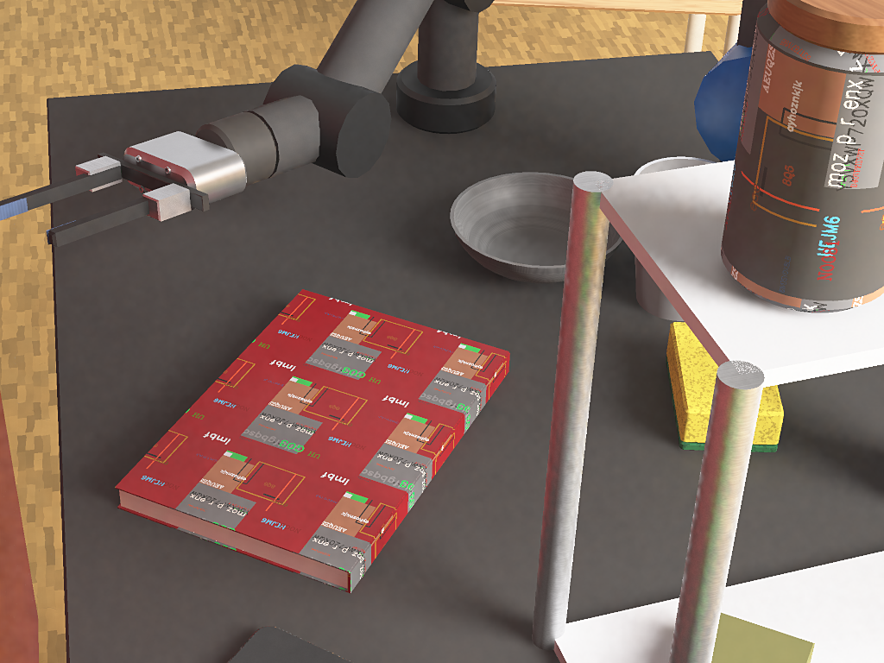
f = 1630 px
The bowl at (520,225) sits 1.325 m from the camera.
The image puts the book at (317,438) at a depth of 1.086 m.
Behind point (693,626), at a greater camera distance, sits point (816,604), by 0.249 m.
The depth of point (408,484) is 1.052 m.
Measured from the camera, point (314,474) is 1.057 m away.
